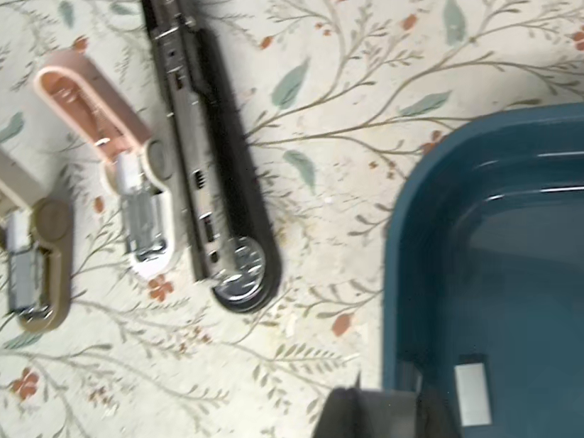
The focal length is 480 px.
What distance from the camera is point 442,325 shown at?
0.694ft

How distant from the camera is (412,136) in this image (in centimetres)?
23.6

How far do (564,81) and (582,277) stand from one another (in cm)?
8.8

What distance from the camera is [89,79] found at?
239mm

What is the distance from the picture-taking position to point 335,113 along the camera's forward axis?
0.254 m

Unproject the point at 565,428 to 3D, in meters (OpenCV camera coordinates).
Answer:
(0.113, 0.080, 0.191)

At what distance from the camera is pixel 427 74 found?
236mm

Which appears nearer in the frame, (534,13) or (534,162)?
(534,162)

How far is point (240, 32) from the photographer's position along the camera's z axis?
28.4 centimetres

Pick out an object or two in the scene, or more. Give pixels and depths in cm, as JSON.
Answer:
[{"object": "blue tray", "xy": [405, 211], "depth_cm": 16.6}, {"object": "long black stapler", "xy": [184, 61], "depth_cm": 26.1}]

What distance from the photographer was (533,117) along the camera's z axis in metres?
0.152

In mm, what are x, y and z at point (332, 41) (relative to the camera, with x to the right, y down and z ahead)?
(23, -94, 260)

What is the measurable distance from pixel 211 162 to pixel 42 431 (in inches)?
6.37

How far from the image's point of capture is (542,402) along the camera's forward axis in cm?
19.6

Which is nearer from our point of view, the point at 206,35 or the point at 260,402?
the point at 260,402

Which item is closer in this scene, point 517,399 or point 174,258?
point 517,399

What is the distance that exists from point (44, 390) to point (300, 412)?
0.474ft

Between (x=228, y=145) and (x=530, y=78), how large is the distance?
6.23 inches
